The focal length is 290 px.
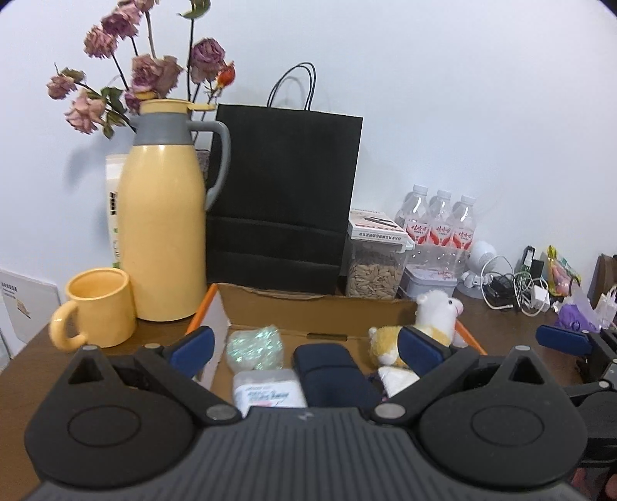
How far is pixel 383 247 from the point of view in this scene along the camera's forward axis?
0.480m

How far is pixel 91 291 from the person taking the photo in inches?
13.07

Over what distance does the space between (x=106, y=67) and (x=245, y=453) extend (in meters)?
0.793

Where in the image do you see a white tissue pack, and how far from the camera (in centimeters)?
[270,391], 24.1 centimeters

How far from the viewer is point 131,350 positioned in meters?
0.312

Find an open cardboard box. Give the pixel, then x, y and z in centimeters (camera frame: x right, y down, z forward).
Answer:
(309, 304), at (0.3, 6.5, 39.0)

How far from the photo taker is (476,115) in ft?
1.739

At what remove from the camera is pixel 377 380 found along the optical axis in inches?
11.99

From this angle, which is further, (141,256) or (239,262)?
(239,262)

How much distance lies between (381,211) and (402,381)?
0.405 metres

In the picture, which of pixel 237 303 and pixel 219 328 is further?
pixel 237 303

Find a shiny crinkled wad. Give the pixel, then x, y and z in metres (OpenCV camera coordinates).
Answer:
[255,347], at (-0.054, 0.095, 0.291)

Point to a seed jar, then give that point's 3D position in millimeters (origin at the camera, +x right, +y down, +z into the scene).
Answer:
(374, 273), at (123, 30, 513)

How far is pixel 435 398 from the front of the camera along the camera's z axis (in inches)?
2.51

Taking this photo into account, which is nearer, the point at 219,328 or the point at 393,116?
the point at 219,328

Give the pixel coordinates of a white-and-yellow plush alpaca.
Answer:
[420, 327]

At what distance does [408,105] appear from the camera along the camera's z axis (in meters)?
0.527

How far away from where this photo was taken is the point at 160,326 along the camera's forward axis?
0.370 metres

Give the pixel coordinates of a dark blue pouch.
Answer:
(328,366)

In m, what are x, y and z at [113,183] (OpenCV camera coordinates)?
(-0.319, -0.122, 0.388)

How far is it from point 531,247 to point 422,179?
1.363 ft

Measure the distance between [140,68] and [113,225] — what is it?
0.263 meters

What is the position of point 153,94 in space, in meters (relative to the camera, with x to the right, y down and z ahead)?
(-0.224, -0.238, 0.330)
